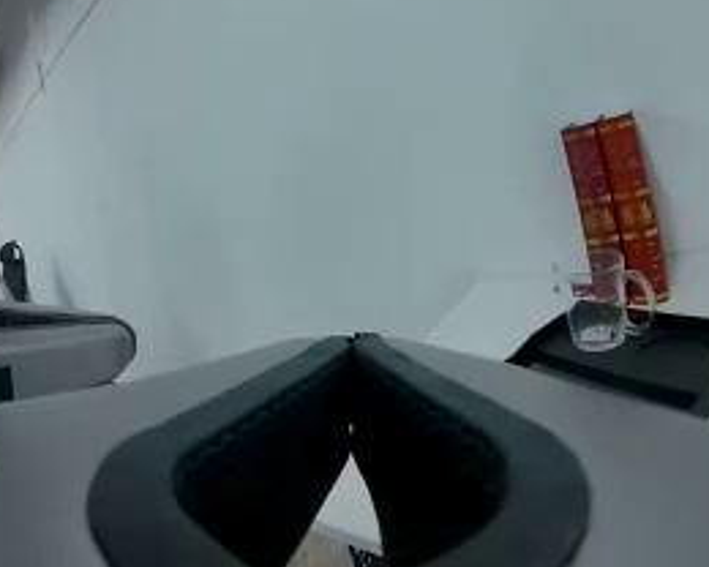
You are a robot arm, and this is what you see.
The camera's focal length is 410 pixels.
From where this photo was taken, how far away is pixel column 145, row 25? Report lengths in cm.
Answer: 123.3 centimeters.
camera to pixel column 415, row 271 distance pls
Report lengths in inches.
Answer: 37.3 inches.
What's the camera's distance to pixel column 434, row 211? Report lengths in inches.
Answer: 33.8 inches.
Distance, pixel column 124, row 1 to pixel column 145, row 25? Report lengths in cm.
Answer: 24.3 centimeters.
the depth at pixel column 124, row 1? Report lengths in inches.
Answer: 50.2 inches.
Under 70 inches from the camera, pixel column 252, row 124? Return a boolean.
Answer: True
